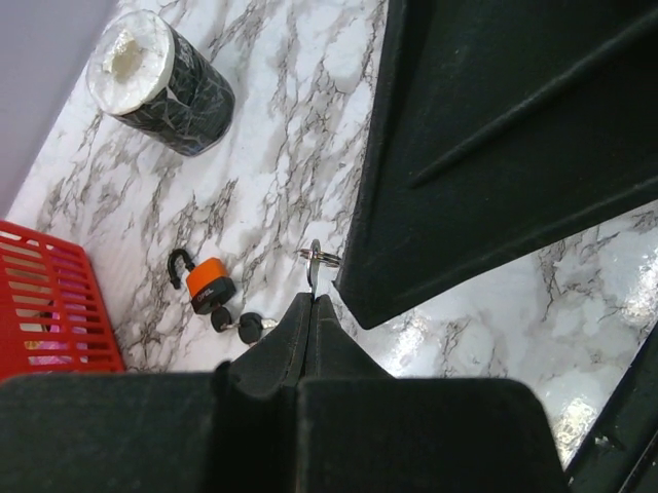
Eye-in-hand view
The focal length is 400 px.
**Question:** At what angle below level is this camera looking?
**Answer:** 66°

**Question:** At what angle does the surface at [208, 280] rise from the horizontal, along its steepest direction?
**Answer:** 14°

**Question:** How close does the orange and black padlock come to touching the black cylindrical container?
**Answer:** 10.8 centimetres

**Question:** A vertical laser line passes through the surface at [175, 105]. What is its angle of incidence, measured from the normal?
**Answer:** 89°

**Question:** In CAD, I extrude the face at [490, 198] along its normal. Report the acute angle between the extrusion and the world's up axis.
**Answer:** 29°

